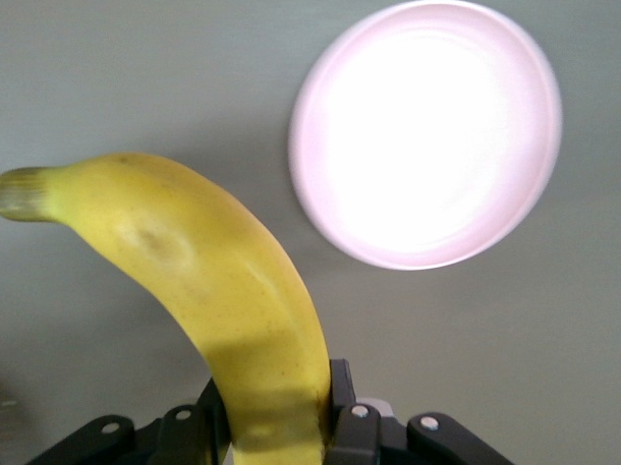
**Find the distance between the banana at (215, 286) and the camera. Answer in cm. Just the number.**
11.0

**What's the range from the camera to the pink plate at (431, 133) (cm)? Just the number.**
30.8

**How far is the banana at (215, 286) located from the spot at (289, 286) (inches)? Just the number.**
0.9

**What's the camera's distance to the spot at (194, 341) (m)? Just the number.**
0.121

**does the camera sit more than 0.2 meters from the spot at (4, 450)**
yes

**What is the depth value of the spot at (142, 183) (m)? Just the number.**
0.112

